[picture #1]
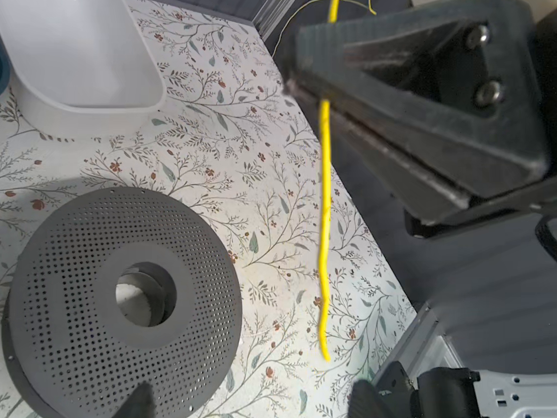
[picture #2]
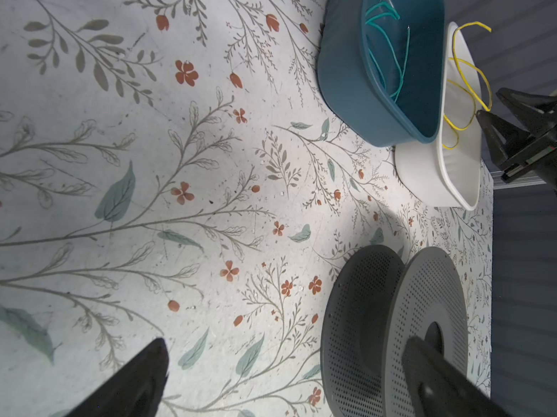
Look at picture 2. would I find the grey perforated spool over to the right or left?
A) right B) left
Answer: A) right
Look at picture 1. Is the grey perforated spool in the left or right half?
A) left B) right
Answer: A) left
